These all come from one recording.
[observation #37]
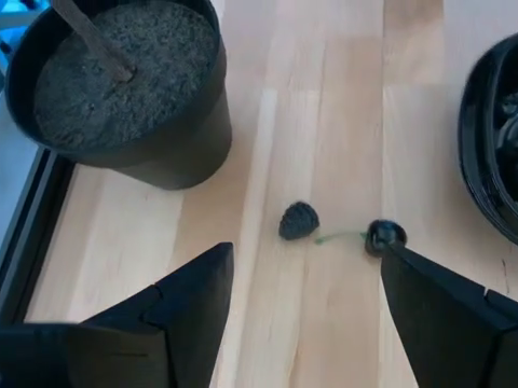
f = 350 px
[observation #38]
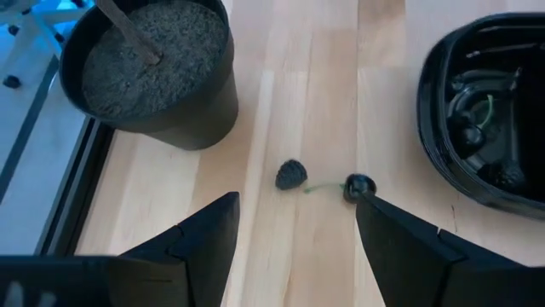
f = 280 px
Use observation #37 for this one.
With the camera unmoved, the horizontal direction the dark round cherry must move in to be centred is left.
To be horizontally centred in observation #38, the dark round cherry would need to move left.
